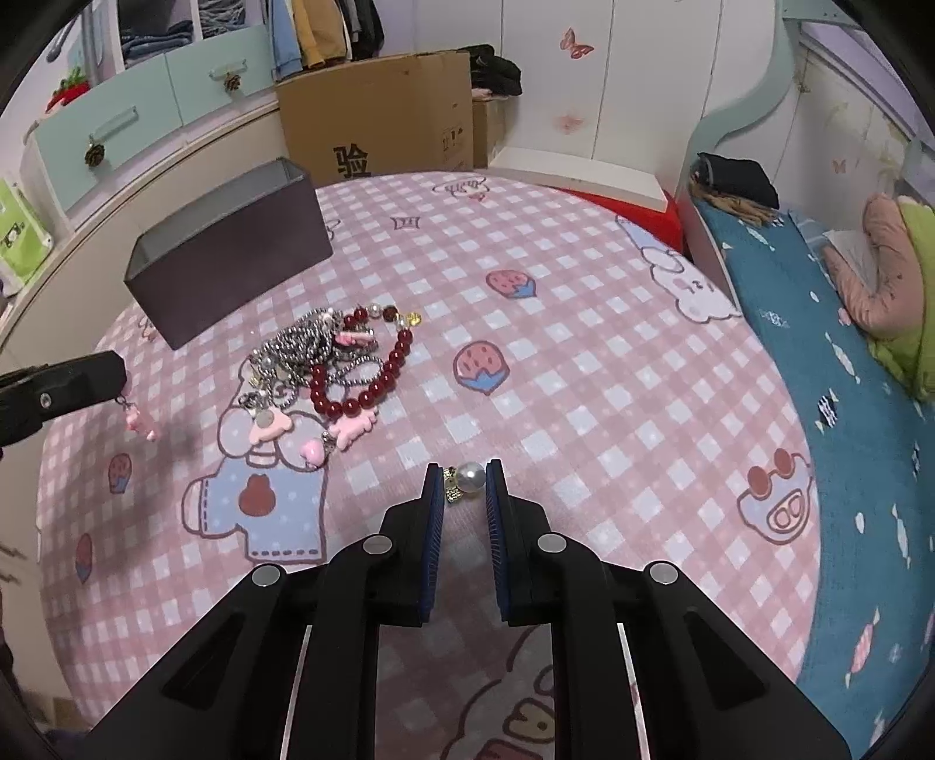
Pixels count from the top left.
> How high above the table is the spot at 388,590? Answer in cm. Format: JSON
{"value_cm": 6.0}
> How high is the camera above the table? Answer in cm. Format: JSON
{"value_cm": 13.9}
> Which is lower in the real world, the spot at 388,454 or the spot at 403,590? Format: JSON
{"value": "spot at 388,454"}
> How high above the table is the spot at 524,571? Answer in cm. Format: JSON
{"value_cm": 5.5}
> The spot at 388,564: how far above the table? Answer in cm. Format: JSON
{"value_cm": 5.7}
